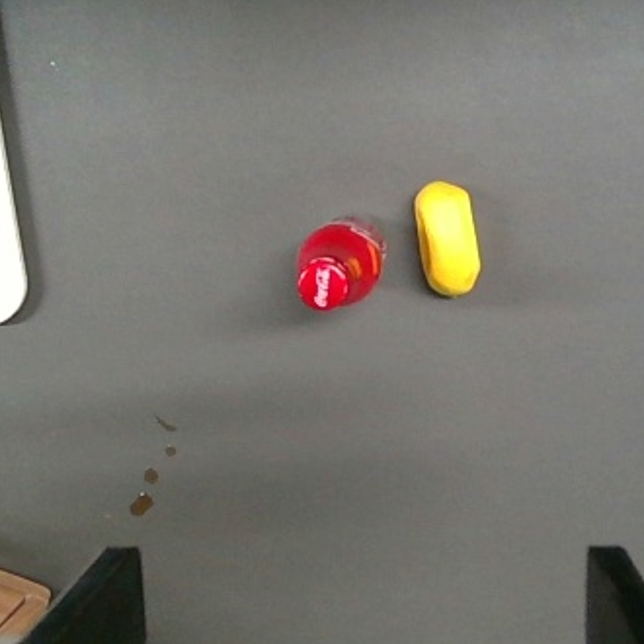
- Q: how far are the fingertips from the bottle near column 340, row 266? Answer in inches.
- 10.2 in
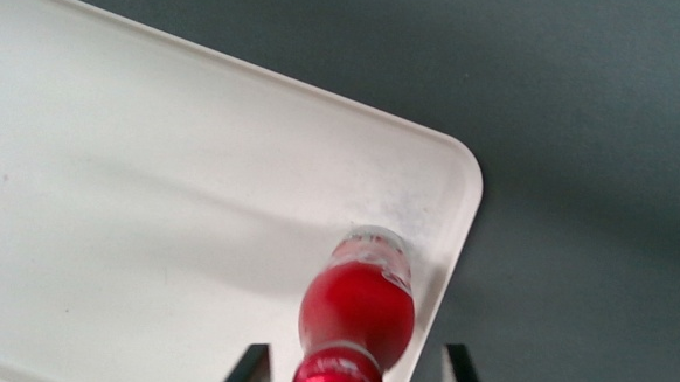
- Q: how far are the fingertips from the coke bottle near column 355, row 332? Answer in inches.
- 0.6 in
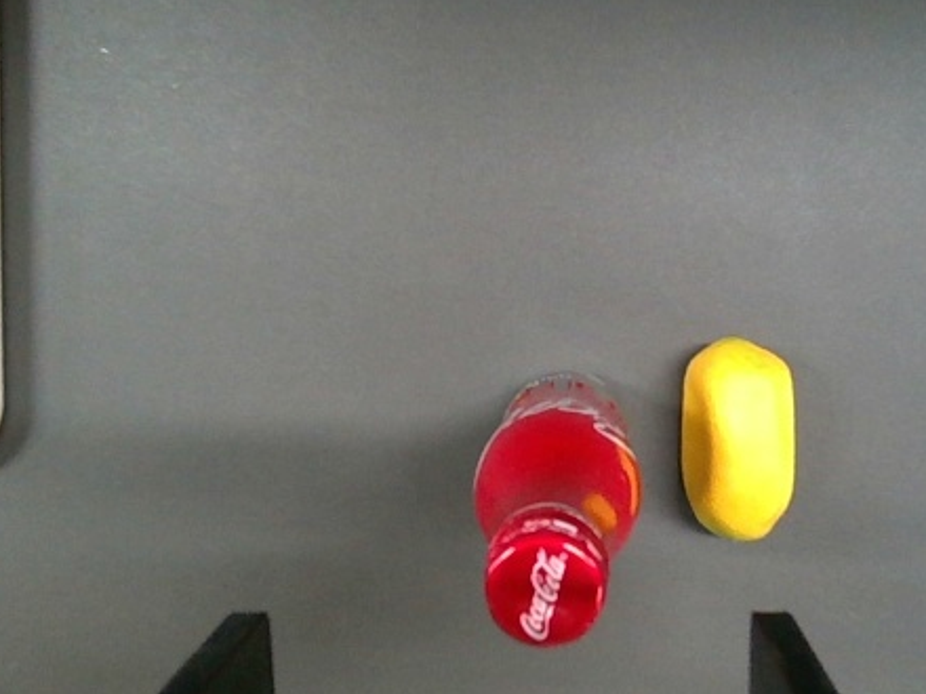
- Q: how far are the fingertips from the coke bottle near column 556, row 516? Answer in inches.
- 1.5 in
